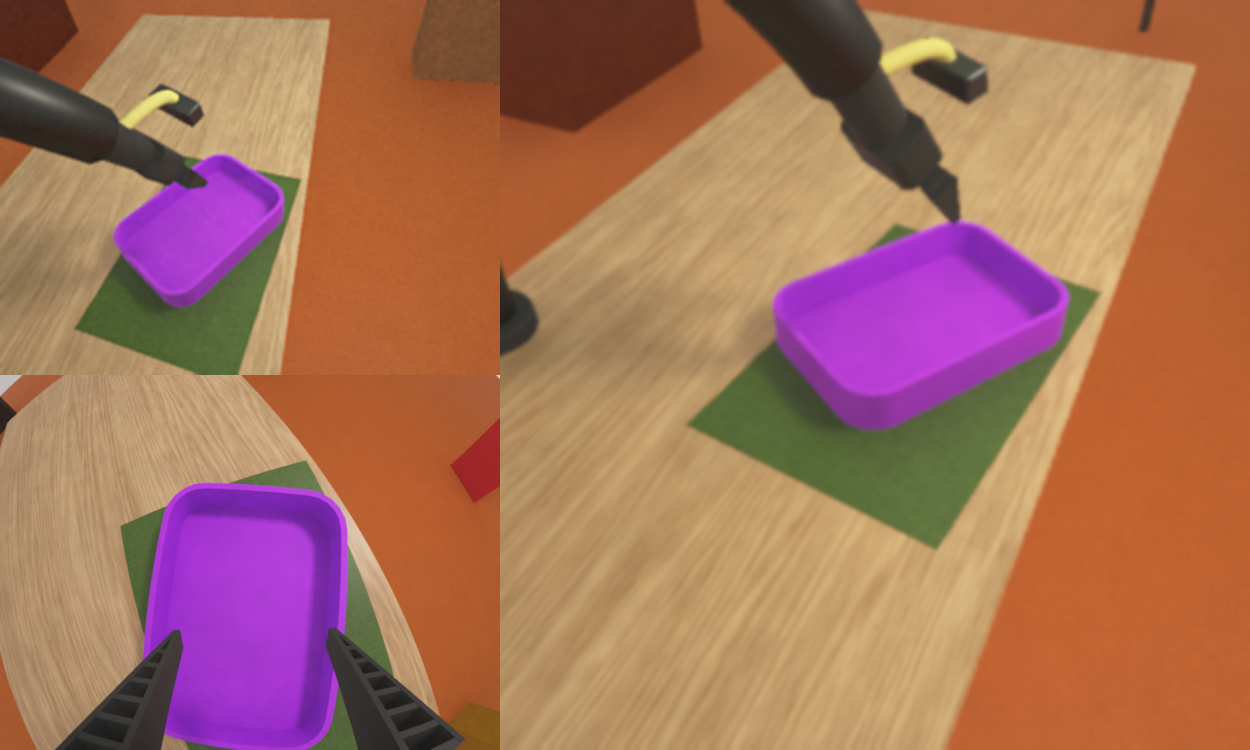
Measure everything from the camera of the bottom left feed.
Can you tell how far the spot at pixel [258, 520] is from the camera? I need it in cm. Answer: 27.1 centimetres.
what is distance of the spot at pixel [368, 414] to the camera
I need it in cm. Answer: The depth is 112.6 centimetres.
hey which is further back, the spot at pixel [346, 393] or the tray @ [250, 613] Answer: The spot at pixel [346, 393] lies farther out.
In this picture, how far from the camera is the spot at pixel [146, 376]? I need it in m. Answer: It's about 0.353 metres away.
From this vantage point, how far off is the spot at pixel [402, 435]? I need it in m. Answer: 1.092 metres from the camera.
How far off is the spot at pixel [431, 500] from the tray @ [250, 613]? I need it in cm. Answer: Looks like 127.0 centimetres.
